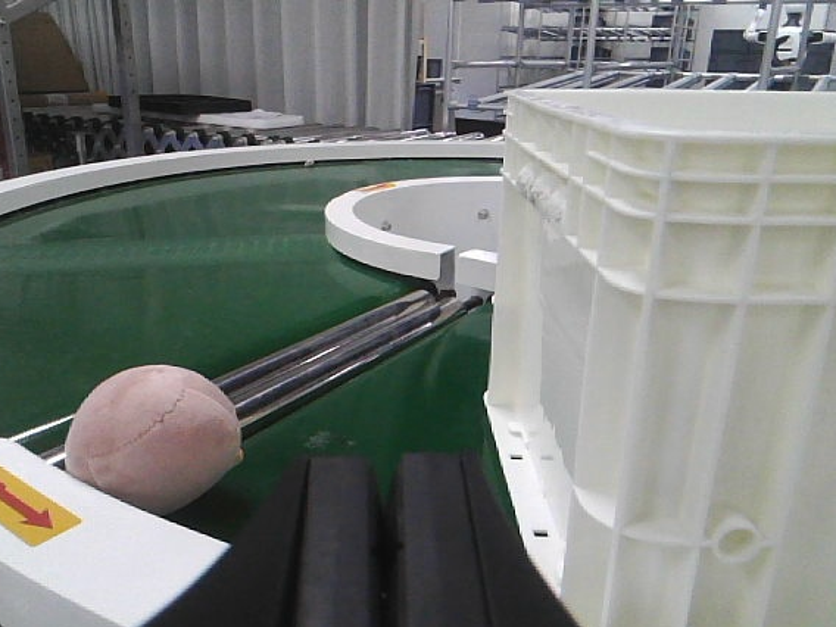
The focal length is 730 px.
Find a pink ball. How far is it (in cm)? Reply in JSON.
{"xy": [155, 436], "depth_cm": 36.7}
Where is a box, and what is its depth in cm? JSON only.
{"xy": [695, 370], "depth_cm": 23.5}
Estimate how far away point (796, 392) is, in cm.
23.3
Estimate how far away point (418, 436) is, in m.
0.490
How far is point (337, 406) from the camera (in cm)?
53.9
